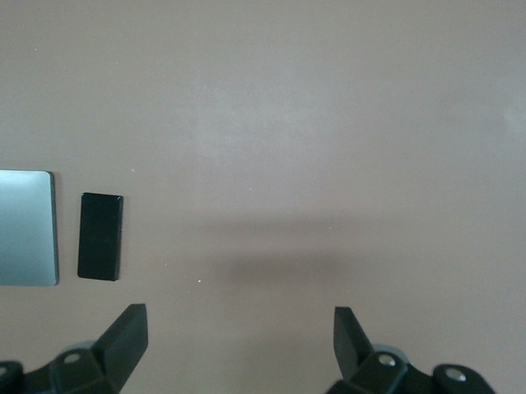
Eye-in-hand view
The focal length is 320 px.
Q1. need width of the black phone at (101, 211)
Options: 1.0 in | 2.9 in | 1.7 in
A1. 2.9 in

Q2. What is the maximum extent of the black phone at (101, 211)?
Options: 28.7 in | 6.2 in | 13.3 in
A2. 6.2 in

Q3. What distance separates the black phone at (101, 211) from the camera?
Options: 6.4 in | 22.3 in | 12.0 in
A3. 22.3 in

